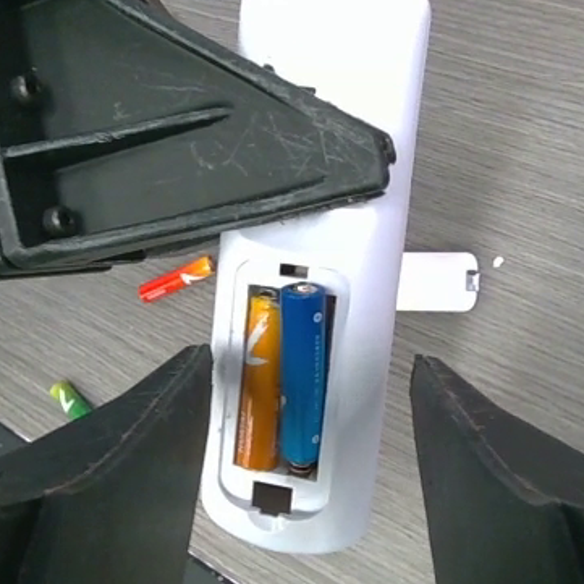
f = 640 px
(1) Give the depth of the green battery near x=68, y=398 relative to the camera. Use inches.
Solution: 13.1 inches
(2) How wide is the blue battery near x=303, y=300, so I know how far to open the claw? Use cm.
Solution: 1.0 centimetres
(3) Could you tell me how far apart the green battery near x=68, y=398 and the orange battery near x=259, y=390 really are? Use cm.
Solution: 22.2 centimetres
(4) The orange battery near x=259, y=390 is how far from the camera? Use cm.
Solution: 14.7 centimetres
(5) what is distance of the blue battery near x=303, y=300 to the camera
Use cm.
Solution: 13.9 centimetres
